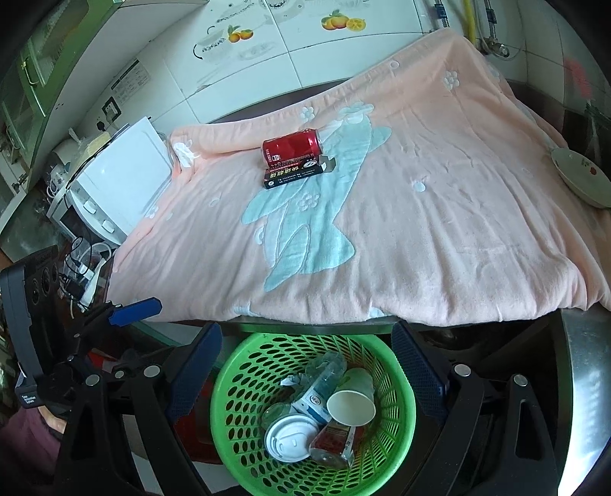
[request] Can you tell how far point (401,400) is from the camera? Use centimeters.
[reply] 21.6 centimeters
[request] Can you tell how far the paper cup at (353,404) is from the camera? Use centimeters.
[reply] 28.8 centimeters
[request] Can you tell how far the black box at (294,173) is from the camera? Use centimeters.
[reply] 39.3 centimeters
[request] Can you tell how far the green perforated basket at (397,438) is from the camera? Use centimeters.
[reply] 19.4 centimeters
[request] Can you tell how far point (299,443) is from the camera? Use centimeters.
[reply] 28.7 centimeters
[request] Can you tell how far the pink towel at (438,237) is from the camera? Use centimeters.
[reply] 24.3 centimeters
